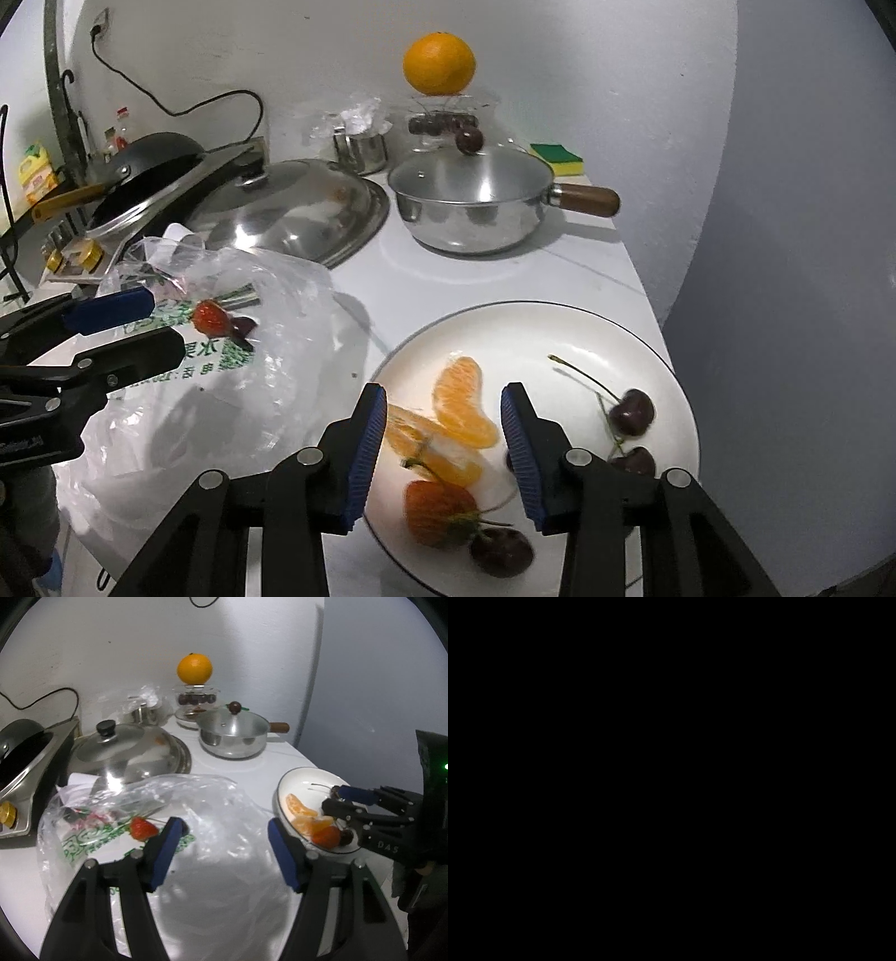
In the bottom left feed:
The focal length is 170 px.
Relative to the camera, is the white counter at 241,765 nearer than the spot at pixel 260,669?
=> Yes.
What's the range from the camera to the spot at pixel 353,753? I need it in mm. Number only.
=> 395
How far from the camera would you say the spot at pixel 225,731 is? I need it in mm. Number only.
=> 321
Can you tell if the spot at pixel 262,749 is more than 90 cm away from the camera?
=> No.
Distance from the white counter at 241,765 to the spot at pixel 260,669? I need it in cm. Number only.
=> 46.6
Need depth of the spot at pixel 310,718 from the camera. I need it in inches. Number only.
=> 20.2
